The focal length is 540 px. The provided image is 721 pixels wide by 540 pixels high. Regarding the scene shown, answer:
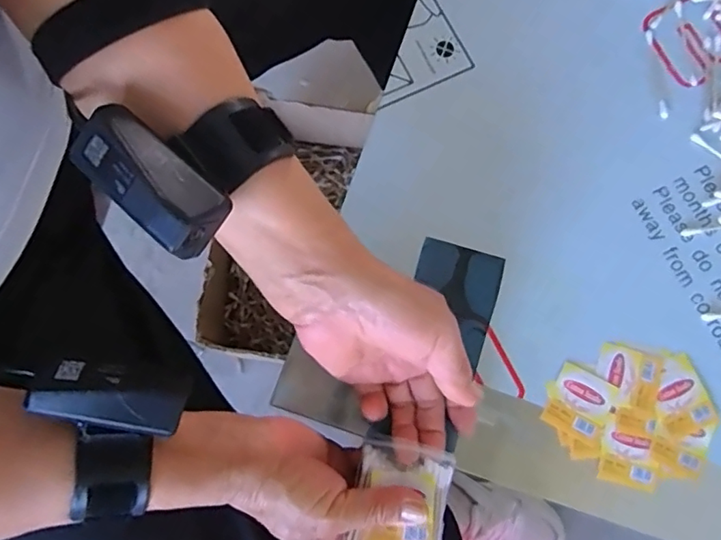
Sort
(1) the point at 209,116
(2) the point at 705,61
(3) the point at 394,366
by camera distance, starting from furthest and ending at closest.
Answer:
(2) the point at 705,61 → (3) the point at 394,366 → (1) the point at 209,116

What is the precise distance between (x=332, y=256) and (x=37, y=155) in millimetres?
174

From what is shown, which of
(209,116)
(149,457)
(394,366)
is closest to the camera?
(209,116)

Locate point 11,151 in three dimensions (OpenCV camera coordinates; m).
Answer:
(-0.182, -0.062, 0.292)

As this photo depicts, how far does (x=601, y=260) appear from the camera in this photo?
38.5 cm

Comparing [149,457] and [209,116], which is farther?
[149,457]

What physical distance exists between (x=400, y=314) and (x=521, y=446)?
0.500ft

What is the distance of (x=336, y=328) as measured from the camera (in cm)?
28.6

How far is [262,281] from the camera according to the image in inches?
11.30

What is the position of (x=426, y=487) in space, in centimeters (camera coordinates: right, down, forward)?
(4.0, 13.1, 32.5)

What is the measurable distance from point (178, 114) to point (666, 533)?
1.259 feet

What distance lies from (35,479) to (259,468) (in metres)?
0.11

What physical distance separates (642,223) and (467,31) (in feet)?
0.65

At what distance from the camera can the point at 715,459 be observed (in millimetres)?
353

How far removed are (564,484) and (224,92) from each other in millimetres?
315

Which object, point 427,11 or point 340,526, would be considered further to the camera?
point 427,11

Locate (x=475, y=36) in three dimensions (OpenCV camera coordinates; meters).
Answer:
(0.090, -0.183, 0.421)

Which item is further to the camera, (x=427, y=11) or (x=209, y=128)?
(x=427, y=11)

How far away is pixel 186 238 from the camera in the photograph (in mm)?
229

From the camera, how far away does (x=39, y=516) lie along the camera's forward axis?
0.883 feet

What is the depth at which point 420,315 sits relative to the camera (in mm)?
282

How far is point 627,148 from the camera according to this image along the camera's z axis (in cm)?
39.9

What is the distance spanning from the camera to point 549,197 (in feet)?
1.29
